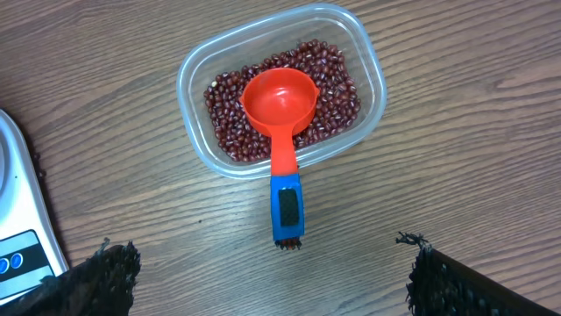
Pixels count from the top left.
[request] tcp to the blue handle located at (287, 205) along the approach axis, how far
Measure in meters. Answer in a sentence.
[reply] The axial distance from the jaws to the blue handle located at (287, 205) is 0.095m.
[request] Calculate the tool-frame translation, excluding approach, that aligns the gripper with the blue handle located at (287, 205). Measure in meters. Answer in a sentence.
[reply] The in-plane displacement from the gripper axis to the blue handle located at (287, 205) amounts to 0.006m right and 0.042m down.
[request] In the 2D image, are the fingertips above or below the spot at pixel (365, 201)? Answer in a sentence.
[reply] The fingertips appear below the spot at pixel (365, 201) in the 2D image.
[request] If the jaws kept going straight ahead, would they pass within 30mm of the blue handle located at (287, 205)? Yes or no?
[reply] No
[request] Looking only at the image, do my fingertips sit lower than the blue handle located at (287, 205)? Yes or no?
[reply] Yes.
